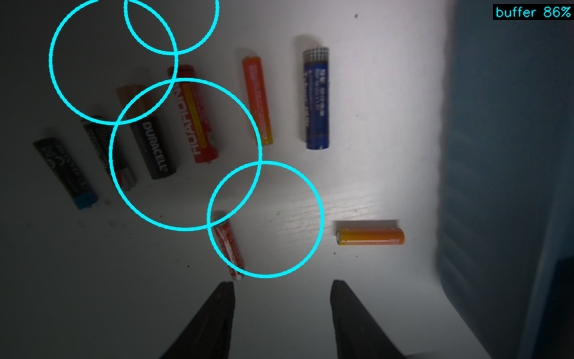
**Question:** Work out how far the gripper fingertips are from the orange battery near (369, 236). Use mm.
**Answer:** 69 mm

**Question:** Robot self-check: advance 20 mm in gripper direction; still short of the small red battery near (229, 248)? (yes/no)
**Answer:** Yes

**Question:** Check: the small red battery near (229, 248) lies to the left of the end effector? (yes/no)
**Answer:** Yes

